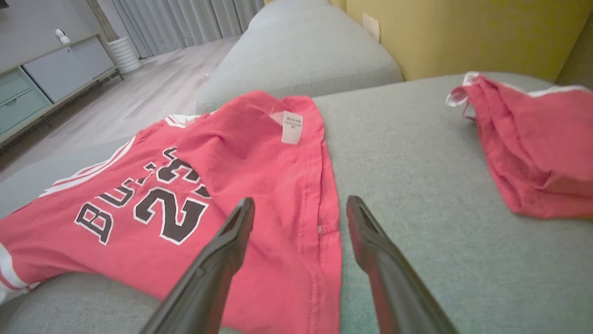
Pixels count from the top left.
**For the spot at 539,127 and the spot at 520,286, whose distance to the camera is larger? Return JSON.**
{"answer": "spot at 539,127"}

**At what distance from the camera does the spot at 156,270 appear, in metres? Return JSON.**
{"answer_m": 0.18}

**What depth does the camera see the spot at 252,84 at, in metres? Return JSON.**
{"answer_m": 0.58}

**Ranking the spot at 334,167 and the spot at 386,203 by distance from the camera, which comes out farther? Return JSON.**
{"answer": "spot at 334,167"}

